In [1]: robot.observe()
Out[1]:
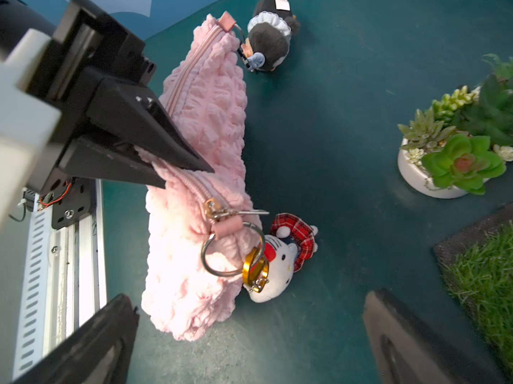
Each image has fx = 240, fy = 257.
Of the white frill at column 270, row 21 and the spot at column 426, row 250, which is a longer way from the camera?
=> white frill at column 270, row 21
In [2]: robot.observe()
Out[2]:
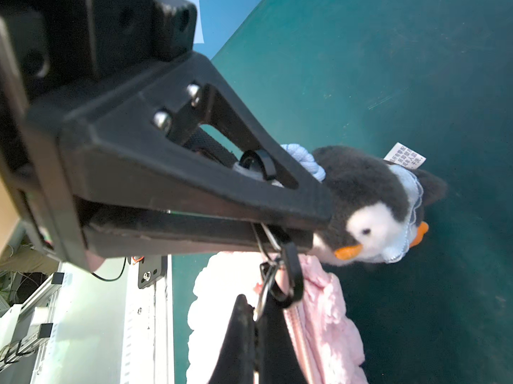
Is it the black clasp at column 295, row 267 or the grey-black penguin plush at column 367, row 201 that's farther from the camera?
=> grey-black penguin plush
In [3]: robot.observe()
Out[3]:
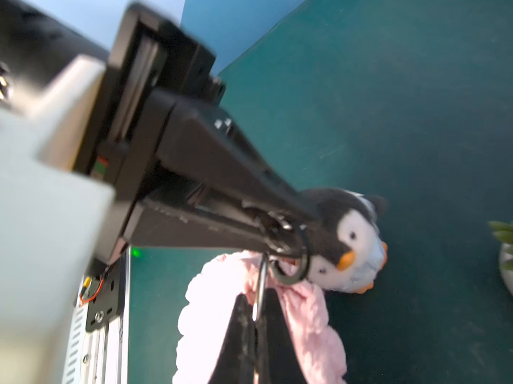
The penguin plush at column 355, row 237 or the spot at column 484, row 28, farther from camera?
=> spot at column 484, row 28
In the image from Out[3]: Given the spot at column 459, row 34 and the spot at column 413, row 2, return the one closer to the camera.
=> spot at column 459, row 34
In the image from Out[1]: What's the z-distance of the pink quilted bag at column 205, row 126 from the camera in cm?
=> 20.6
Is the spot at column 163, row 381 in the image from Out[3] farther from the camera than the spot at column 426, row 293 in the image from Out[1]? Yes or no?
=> Yes.
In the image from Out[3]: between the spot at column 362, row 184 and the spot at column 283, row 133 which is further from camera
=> spot at column 283, row 133
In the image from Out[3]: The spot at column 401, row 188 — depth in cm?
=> 25.1
